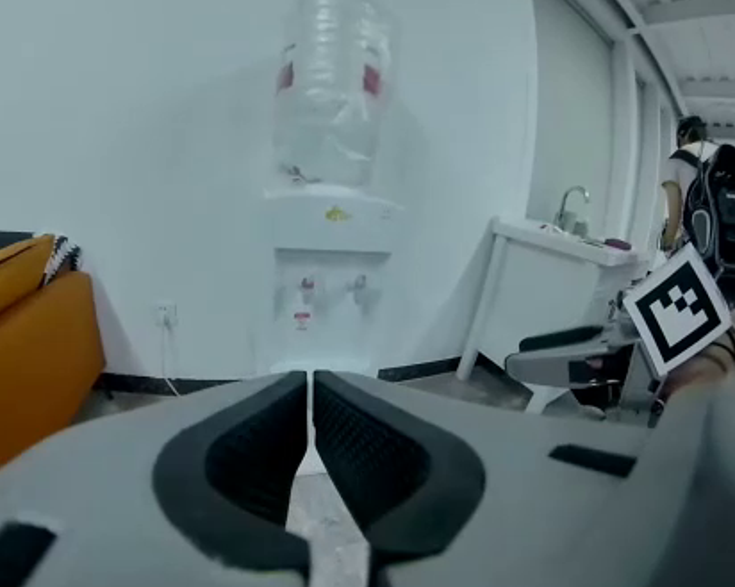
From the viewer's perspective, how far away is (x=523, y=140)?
1091 mm

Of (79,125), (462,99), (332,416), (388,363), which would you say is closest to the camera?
(332,416)

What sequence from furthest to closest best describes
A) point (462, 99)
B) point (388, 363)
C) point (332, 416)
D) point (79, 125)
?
point (388, 363) > point (462, 99) > point (79, 125) > point (332, 416)

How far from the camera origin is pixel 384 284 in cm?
61.0

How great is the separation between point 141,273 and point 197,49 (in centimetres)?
75.4

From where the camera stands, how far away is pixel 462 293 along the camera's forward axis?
1255 millimetres

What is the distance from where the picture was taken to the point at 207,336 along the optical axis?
87.2 centimetres

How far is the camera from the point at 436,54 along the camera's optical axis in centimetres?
77.7

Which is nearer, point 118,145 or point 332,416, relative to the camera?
point 332,416

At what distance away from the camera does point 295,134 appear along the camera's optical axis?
468 millimetres

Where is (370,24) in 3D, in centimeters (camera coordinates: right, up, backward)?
(3.8, 56.7, -40.9)

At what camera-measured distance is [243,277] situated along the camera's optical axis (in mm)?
834

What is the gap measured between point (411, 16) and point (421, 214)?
2.487 ft

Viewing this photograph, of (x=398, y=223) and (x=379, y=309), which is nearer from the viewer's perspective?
(x=398, y=223)

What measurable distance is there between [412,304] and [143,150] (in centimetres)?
113.6

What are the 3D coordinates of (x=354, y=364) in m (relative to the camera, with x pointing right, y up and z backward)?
(-0.030, -0.174, -0.664)

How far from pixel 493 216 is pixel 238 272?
3.571 ft

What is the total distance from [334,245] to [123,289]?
0.774 m

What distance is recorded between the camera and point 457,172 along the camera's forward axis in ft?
3.279

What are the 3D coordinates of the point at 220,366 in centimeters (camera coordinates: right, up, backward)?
(-55.1, -30.3, -94.3)

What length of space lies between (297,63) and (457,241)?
0.913 metres

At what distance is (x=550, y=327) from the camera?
1.020 meters

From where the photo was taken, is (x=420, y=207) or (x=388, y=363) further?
(x=388, y=363)
